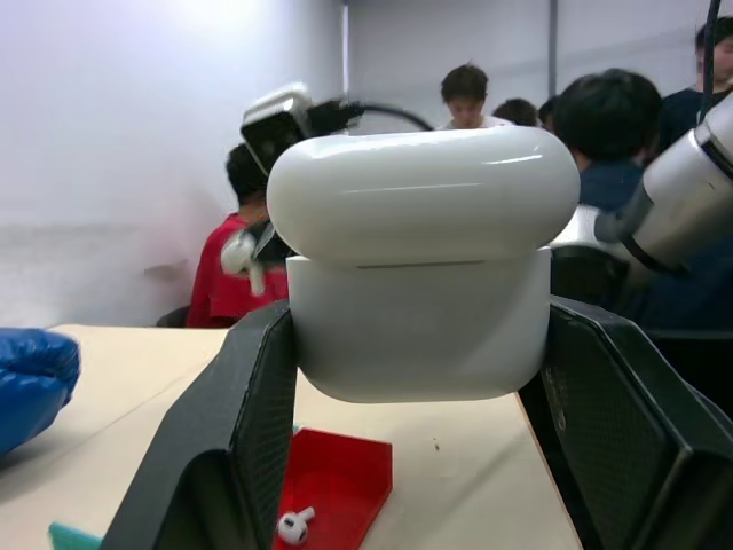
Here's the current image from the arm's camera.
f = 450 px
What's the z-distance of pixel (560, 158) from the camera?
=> 7.6 centimeters
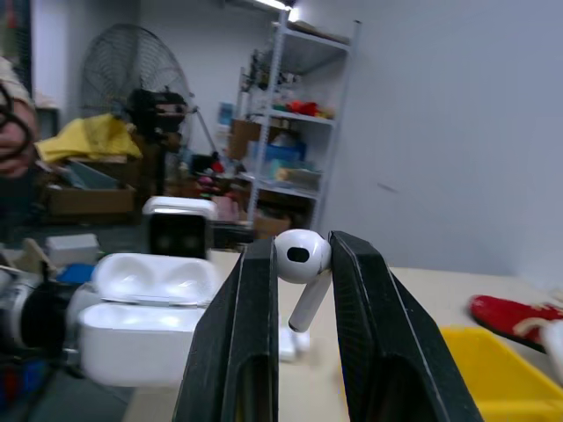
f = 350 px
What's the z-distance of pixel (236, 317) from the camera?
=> 6.5 centimeters
